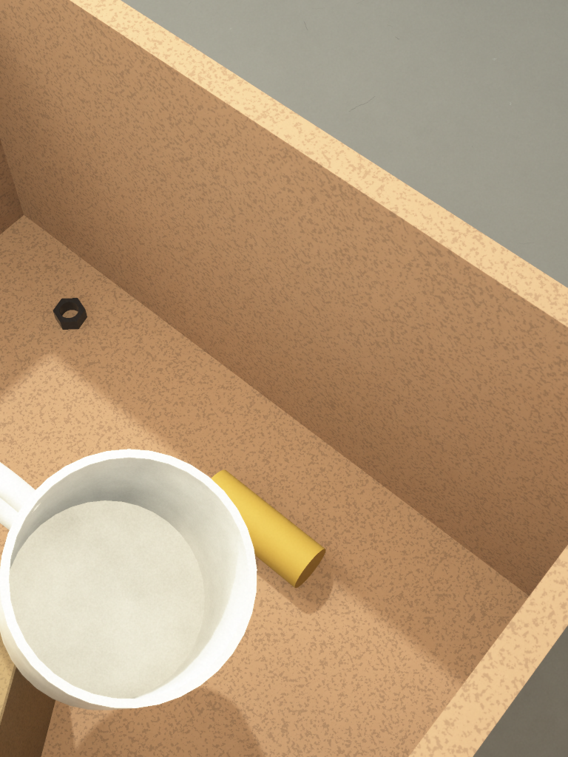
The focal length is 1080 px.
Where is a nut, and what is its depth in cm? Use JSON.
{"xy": [66, 307], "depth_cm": 62.4}
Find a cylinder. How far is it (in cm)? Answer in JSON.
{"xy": [273, 533], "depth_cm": 53.7}
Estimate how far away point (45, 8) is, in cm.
46.3
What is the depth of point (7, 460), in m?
0.581
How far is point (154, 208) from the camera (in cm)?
52.8
